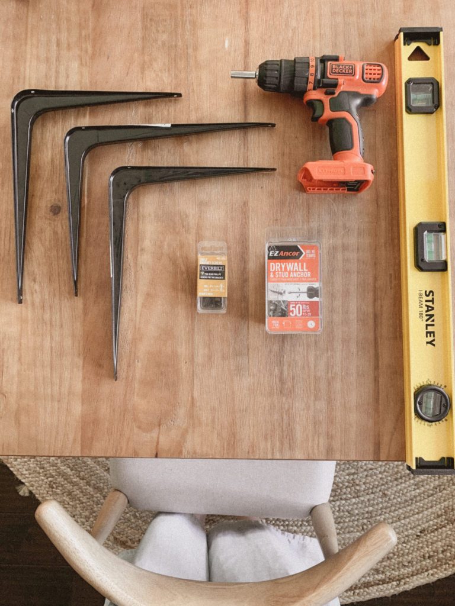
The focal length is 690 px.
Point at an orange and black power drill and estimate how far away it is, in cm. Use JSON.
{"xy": [331, 110], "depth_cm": 96.8}
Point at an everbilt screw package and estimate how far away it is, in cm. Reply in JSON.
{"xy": [212, 277], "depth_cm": 98.1}
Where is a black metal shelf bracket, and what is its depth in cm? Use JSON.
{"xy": [23, 141], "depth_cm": 100.3}
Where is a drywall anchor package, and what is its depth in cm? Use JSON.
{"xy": [292, 284], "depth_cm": 96.7}
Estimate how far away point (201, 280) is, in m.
0.98
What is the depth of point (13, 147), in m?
1.00
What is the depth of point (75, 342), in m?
0.99
